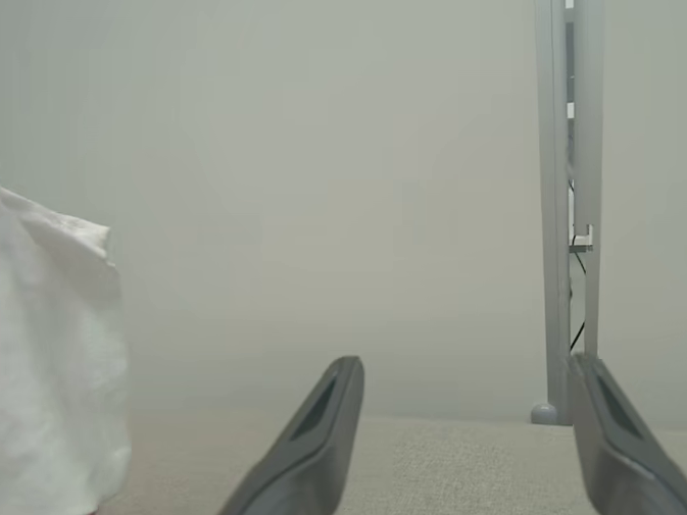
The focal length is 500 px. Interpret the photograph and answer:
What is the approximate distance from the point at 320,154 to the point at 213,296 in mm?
286

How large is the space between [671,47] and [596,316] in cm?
32.8

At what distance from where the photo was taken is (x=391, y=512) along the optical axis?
313 millimetres

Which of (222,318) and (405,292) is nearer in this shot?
(405,292)

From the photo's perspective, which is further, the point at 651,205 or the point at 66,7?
the point at 66,7

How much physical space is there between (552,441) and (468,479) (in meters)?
0.094

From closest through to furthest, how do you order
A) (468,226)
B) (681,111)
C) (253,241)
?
(681,111) < (468,226) < (253,241)

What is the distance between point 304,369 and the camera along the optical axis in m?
0.801

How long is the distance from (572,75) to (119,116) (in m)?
0.628

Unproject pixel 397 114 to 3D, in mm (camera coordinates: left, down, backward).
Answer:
(-71, -180, -668)

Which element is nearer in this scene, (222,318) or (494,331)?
(494,331)

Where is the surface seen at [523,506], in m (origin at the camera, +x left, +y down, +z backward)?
(-0.113, 0.161, -0.294)

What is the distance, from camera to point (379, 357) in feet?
2.445

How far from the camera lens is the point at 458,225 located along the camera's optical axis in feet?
2.168

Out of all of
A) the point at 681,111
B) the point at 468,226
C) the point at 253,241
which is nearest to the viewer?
the point at 681,111

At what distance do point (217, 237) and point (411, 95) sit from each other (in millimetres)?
355

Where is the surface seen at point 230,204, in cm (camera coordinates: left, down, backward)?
(15.7, -7.3, -79.2)

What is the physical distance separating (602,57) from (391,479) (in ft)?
1.707

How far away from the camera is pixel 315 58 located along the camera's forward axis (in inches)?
27.46

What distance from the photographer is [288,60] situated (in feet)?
2.337

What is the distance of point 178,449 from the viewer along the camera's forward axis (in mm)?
474

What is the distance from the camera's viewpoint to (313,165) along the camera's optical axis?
28.67 inches

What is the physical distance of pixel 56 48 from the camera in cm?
84.3
